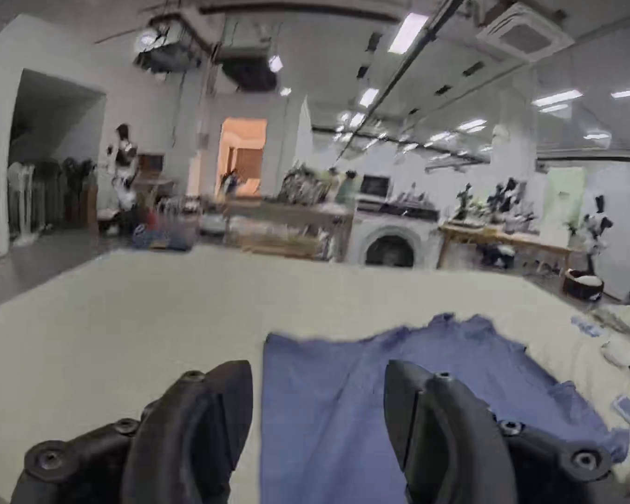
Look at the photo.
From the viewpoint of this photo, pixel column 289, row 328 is 61cm away.
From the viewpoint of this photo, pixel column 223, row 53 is 423cm away.
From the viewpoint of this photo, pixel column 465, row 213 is 633cm away.
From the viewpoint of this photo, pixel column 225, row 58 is 424cm away.
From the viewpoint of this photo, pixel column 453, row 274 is 120cm away.
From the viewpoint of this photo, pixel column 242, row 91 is 576cm away.
